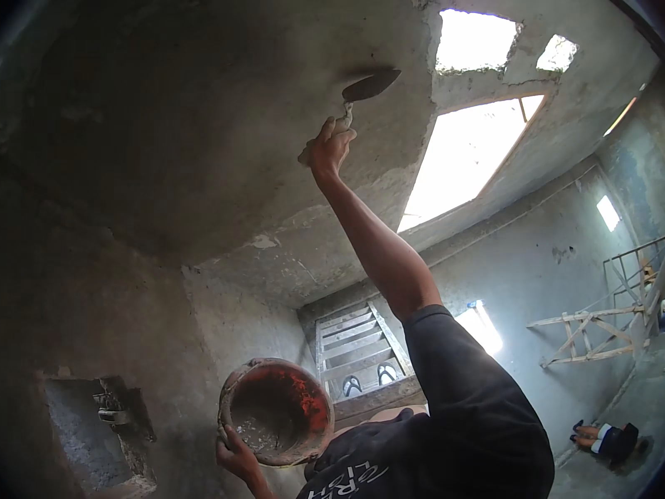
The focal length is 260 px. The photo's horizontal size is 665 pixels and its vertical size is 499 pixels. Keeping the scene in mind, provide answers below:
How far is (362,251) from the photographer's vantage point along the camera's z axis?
39.9cm

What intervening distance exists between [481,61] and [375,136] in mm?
474

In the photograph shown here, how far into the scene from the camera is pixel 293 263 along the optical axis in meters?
1.364

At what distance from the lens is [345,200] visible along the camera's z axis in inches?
15.83

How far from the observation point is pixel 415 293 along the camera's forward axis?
1.094 ft

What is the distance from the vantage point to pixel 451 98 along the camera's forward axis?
63.1 centimetres

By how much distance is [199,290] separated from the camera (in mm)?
882

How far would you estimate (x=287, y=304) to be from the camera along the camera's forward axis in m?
2.228

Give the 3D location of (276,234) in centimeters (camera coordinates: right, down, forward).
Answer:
(-21.8, -5.9, 99.3)

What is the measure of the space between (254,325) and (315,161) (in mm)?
1136

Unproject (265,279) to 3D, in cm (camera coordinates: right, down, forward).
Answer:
(-37.7, 17.0, 140.2)

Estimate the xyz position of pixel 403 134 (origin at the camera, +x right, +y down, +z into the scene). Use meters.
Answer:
(0.221, -0.355, 0.716)

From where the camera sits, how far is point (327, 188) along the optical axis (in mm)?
420

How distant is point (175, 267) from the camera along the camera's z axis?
75.4cm

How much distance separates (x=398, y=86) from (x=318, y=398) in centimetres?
82.1

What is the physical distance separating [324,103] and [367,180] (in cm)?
43.2
